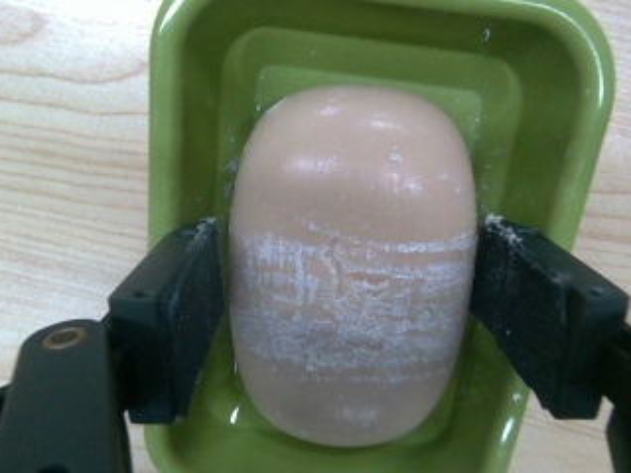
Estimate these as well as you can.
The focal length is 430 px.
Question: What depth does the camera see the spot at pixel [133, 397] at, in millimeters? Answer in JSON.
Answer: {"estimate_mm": 67}

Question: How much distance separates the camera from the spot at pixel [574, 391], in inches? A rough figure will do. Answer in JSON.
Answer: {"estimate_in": 3}

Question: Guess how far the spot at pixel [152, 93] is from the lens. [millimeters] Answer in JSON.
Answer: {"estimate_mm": 83}

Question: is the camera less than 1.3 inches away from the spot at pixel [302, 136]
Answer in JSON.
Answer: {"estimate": false}

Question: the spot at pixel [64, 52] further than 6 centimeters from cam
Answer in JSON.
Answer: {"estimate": true}

